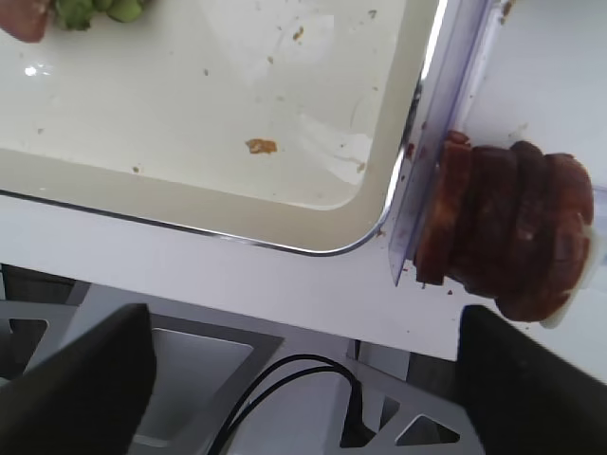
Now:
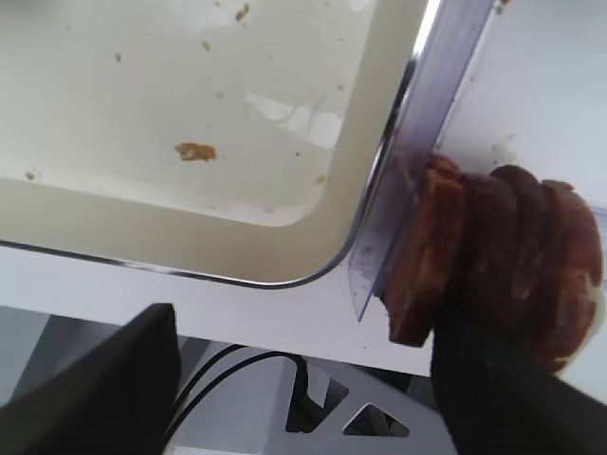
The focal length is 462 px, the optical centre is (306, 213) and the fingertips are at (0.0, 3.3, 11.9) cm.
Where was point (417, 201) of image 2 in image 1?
[438, 167]
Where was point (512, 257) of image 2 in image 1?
[515, 204]
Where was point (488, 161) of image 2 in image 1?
[505, 146]
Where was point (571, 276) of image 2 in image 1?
[565, 216]
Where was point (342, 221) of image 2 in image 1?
[379, 195]
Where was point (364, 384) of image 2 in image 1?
[415, 397]
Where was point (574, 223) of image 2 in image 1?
[568, 177]
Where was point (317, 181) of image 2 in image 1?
[358, 169]
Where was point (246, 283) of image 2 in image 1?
[300, 252]
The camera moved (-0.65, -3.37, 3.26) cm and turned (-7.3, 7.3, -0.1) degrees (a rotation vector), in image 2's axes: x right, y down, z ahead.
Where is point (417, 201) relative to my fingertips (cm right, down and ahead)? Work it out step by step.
Same point in image 1: (438, 167)
Lens distortion: small
Corrected for the turn = (438, 167) rotated by (7.3, -7.3, 0.1) degrees = (378, 109)
Disparity in y = 109 - 201 = -92 px
Pixels from centre = 109 - 213 = -104 px
Depth = (focal length · move down - pixels from centre · move ahead) / disparity = (462 · (-3.37) - (-104) · 3.26) / (-92) = (-1556.94 - (-339.04)) / (-92) = -1217.9 / (-92) = 13.2 cm
Right of the camera = (x - centre x) · depth / focal length = (417 - 306) · 13.2 / 462 = 3.2 cm
Down from the camera = (y - centre y) · depth / focal length = (201 - 213) · 13.2 / 462 = -0.3 cm
From the fingertips = (right, down, depth) - fingertips = (3.2, -0.3, 13.2) - (0.0, 3.3, 11.9) = (3.2, -3.6, 1.3) cm
Between the fingers? no
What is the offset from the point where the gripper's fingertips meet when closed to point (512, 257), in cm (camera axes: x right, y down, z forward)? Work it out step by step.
Same point in image 1: (515, 204)
Lens distortion: small
Corrected for the turn = (515, 204) rotated by (7.3, -7.3, 0.1) degrees = (449, 147)
Disparity in y = 147 - 257 = -110 px
Pixels from centre = 147 - 213 = -66 px
Depth = (focal length · move down - pixels from centre · move ahead) / disparity = (462 · (-3.37) - (-66) · 3.26) / (-110) = (-1556.94 - (-215.16)) / (-110) = -1341.78 / (-110) = 12.2 cm
Right of the camera = (x - centre x) · depth / focal length = (512 - 306) · 12.2 / 462 = 5.4 cm
Down from the camera = (y - centre y) · depth / focal length = (257 - 213) · 12.2 / 462 = 1.2 cm
From the fingertips = (right, down, depth) - fingertips = (5.4, 1.2, 12.2) - (0.0, 3.3, 11.9) = (5.4, -2.1, 0.3) cm
Between the fingers? no
